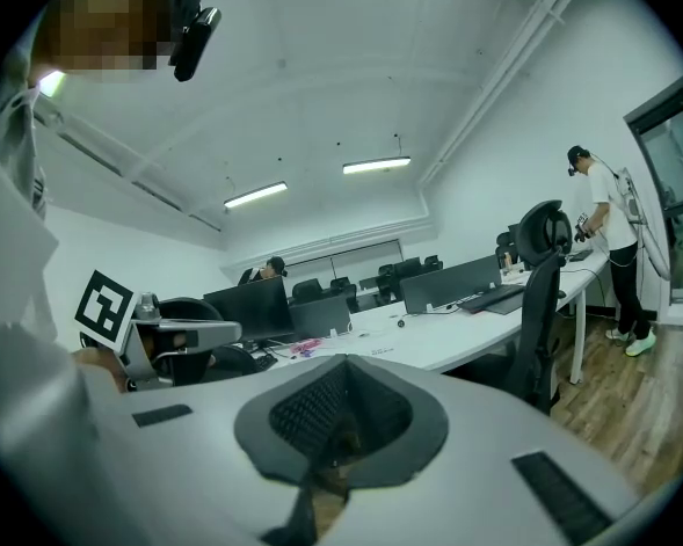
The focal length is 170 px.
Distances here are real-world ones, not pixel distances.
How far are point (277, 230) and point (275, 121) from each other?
91.98 inches

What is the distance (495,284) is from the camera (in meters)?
1.040

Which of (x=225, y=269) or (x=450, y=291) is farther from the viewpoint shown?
(x=225, y=269)

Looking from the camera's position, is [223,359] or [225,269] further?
[225,269]

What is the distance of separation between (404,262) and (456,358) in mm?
1573

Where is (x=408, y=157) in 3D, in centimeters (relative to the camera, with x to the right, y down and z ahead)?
(113.7, -197.9, 253.2)

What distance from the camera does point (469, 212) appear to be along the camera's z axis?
8.658ft

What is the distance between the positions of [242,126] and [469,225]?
406.5cm

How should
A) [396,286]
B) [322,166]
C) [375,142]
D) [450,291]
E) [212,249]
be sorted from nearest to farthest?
[450,291] → [396,286] → [375,142] → [322,166] → [212,249]

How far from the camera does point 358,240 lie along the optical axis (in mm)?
3908

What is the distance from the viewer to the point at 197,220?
3317mm

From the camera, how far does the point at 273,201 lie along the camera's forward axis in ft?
12.715

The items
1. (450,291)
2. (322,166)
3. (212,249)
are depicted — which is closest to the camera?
(450,291)

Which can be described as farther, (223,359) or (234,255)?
(234,255)

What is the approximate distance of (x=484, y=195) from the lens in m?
2.183

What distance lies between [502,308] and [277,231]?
4.120 m

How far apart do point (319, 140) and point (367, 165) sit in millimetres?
914

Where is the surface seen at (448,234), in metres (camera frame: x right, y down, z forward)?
(2.360, -0.842, 3.455)

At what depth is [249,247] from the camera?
396.0 centimetres

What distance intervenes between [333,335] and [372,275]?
334.0cm

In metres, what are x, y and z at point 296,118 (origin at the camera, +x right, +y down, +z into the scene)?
(-0.671, -2.214, 1.990)

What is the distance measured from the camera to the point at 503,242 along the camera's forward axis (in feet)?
5.674

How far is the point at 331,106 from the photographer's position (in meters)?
1.879
